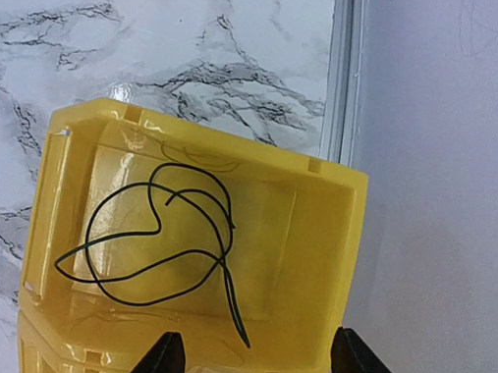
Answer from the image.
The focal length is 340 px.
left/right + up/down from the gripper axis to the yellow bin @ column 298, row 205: right 2.9 cm / down 3.3 cm
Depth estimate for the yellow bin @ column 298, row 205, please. approximately 23.3 cm
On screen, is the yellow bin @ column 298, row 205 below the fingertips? no
